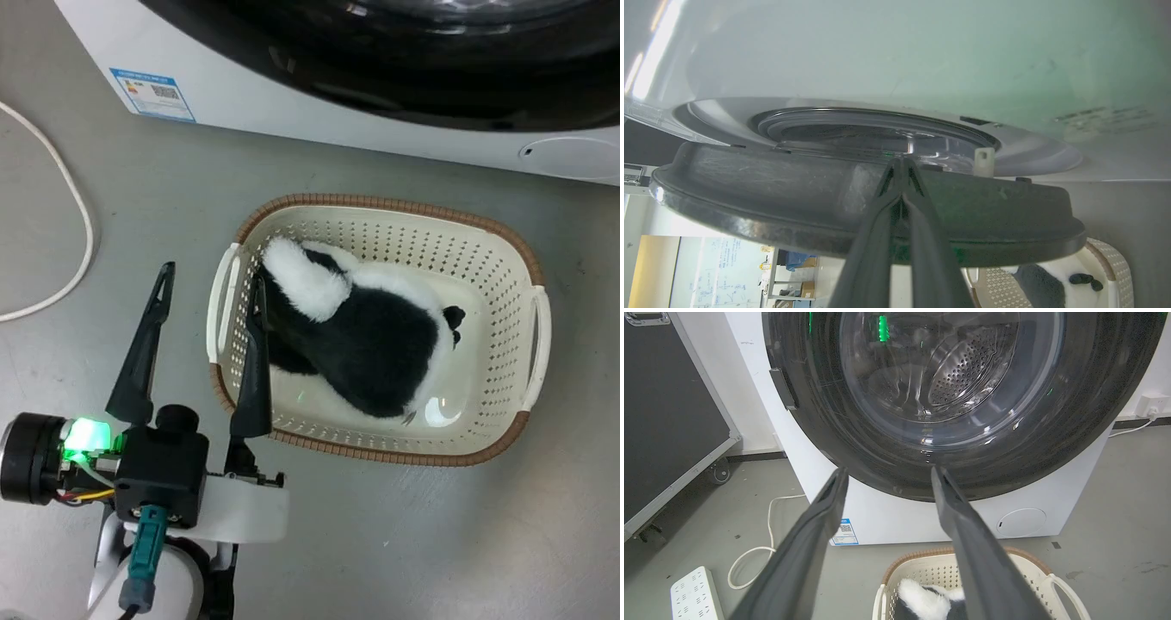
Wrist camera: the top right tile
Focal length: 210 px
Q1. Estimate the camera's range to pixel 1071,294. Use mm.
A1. About 361 mm

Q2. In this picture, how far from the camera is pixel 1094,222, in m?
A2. About 0.437 m

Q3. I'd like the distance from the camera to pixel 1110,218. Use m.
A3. About 0.413 m

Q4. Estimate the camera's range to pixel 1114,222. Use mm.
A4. About 405 mm

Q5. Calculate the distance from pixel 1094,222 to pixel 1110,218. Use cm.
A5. About 3.1 cm

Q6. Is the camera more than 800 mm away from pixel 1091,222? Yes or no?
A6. No

